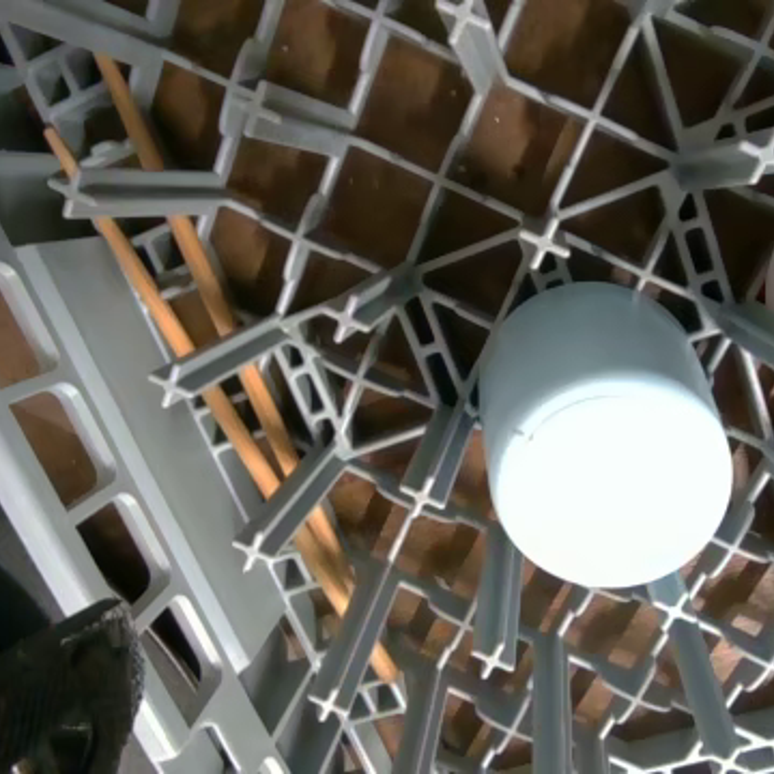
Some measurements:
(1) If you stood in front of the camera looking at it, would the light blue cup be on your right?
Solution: no
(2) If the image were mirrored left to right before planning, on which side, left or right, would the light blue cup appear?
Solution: left
